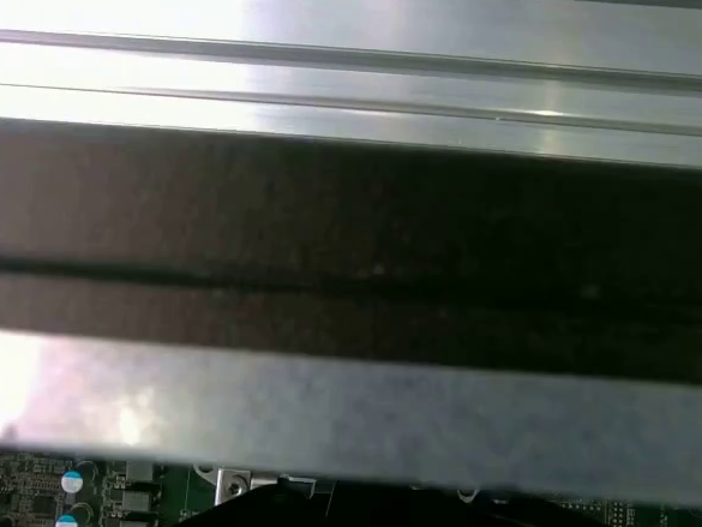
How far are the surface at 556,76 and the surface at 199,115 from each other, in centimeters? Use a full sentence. The surface at 556,76 and the surface at 199,115 are 15.6 cm apart.
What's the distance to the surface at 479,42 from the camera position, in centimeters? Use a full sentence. The surface at 479,42 sits 20.5 cm from the camera.
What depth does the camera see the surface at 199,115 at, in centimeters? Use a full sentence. In camera coordinates, the surface at 199,115 has a depth of 20.7 cm.
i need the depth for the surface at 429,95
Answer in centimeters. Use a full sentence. The camera sees the surface at 429,95 at a depth of 20.6 cm.
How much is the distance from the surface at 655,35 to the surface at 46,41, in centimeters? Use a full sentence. Going straight from the surface at 655,35 to the surface at 46,41 covers 26.6 cm.
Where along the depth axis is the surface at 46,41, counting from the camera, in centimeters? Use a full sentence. From the lens, the surface at 46,41 is about 20.7 cm away.
